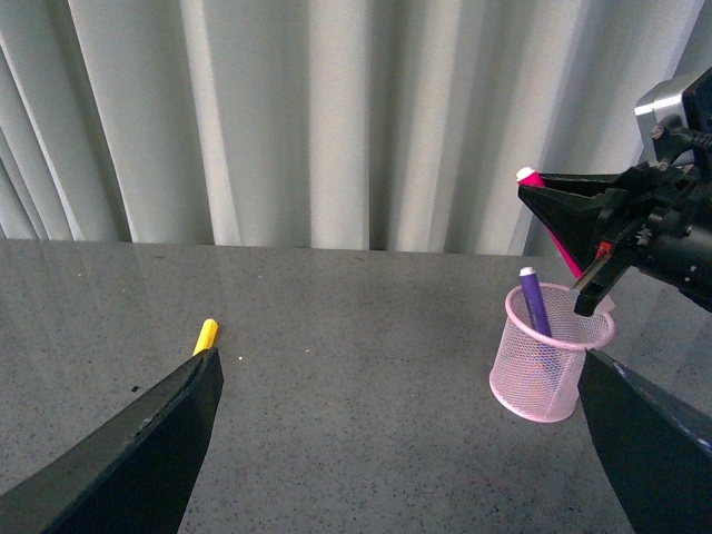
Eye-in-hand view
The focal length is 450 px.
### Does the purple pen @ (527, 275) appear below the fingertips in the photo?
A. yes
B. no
B.

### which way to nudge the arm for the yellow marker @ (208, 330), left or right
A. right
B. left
B.

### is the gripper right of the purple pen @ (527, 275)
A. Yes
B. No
B.

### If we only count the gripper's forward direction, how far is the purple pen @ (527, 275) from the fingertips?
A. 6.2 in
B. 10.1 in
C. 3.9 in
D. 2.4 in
B.

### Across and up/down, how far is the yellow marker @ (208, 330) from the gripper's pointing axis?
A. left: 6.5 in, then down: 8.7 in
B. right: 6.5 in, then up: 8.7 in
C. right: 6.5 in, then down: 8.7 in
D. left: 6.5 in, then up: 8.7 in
A.

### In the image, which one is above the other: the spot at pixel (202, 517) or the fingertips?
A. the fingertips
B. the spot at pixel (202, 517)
A.

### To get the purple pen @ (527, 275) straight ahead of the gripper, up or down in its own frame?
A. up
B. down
B.

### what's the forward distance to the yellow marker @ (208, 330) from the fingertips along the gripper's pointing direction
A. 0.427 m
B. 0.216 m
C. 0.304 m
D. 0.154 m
C.

